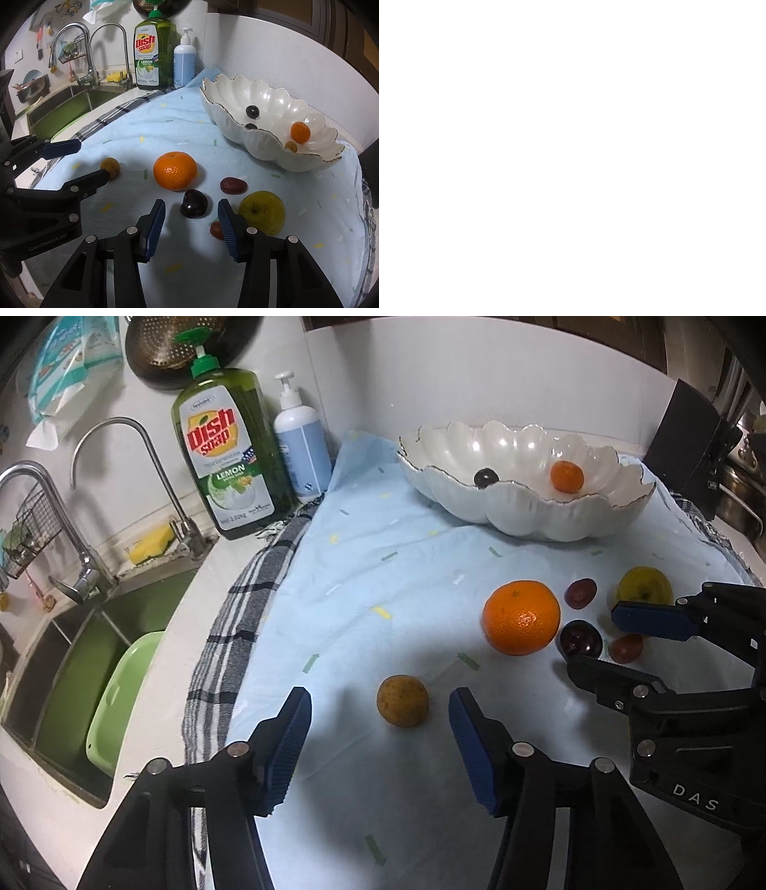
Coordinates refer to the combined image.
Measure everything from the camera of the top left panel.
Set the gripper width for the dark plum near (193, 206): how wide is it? approx. 0.024 m
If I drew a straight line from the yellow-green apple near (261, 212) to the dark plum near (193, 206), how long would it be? approx. 0.060 m
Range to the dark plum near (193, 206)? approx. 0.129 m
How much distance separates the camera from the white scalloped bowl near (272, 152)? approx. 0.143 m
